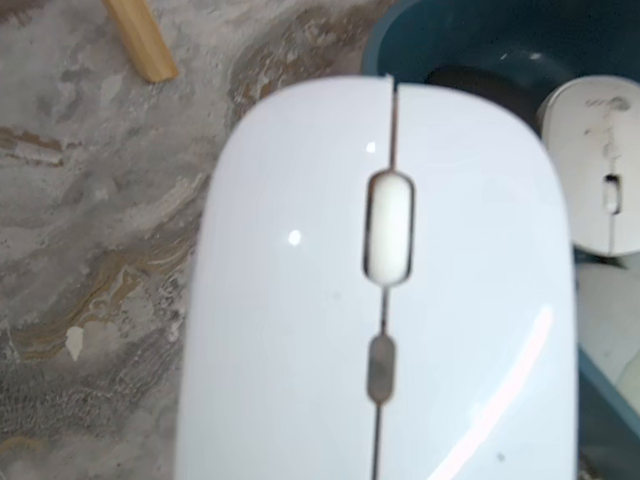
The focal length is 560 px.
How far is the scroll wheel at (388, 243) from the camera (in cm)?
7.4
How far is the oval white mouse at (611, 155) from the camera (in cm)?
26.0
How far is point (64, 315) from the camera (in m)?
0.217
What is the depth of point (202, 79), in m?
0.262
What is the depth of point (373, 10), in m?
0.295
